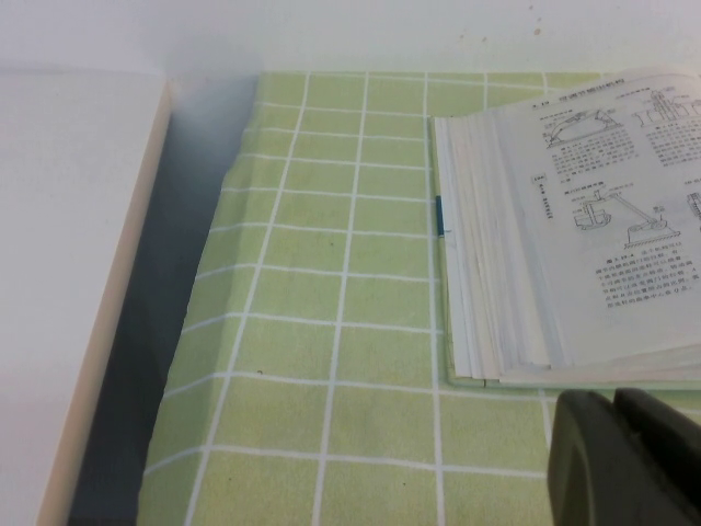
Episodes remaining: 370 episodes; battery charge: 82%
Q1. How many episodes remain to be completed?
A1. There are 370 episodes remaining.

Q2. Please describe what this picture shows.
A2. An open book with printed text and line diagrams lies on a green surface with a white grid pattern, with dark gripper fingers at the lower right and a white panel at the left.

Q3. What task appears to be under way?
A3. The gripper may be about to handle the open book or turn its pages, although the exact task is not certain.

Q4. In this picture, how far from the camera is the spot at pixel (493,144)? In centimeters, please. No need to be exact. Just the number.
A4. 49

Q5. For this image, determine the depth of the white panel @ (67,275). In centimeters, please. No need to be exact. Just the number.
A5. 39

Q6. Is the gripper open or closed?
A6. Closed, or nearly so.

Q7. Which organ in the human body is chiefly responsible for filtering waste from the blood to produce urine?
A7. The kidneys filter waste from the blood to produce urine.

